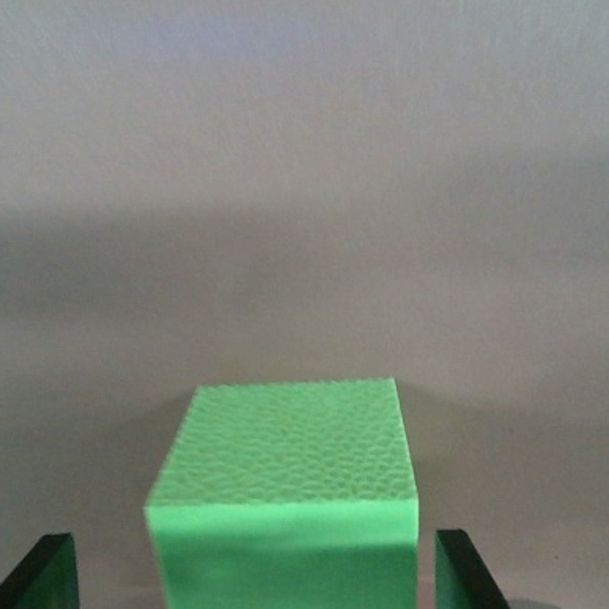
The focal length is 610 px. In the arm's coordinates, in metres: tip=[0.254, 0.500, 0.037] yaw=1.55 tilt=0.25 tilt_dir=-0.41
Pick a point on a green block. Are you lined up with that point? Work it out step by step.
Green block: at (285, 543)
Spot straight below the gripper: (257, 540)
Gap right in the picture ≈ 0.011 m
Gap up in the picture ≈ 0.020 m
Picture right, in the arm's axes = (cos(yaw), sin(yaw)) = (cos(1.55), sin(1.55)) = (0.021, 1.000)
Picture up, in the arm's axes = (-sin(yaw), cos(yaw)) = (-1.000, 0.021)
Move = gap right · picture right + gap up · picture up = 0.011 · (0.021, 1.000) + 0.020 · (-1.000, 0.021) = (-0.020, 0.011) m
Target = tip + move = (0.254, 0.500) + (-0.020, 0.011) = (0.234, 0.511) m
Length of the move = √((-0.020)² + 0.011²) = 0.023 m
Lined up (within 0.02 m)? 0.023 ≥ 0.02, so no
